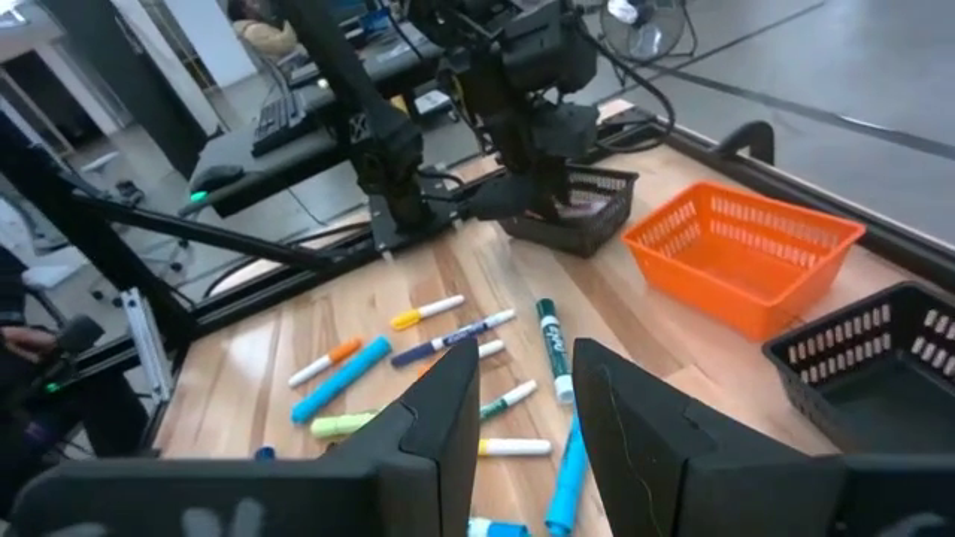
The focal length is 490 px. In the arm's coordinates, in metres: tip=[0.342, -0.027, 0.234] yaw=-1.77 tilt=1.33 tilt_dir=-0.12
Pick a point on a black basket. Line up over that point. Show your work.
Black basket: at (863, 363)
Where the gripper would land: below the picture
Offset right in the picture ≈ 0.197 m
Offset up in the picture ≈ 0.157 m
Picture right, in the arm's axes = (cos(yaw), sin(yaw)) = (cos(-1.77), sin(-1.77)) = (-0.198, -0.980)
Picture up, in the arm's axes = (-sin(yaw), cos(yaw)) = (0.980, -0.198)
Move = offset right * picture right + offset up * picture up = 0.197 * (-0.198, -0.980) + 0.157 * (0.980, -0.198) = (0.115, -0.224) m
Target = tip + move = (0.342, -0.027) + (0.115, -0.224) = (0.457, -0.251) m
Distance to move = sqrt(0.115^2 + (-0.224)^2) = 0.252 m
Lined up already (within 0.02 m)? 0.252 >= 0.02, so no
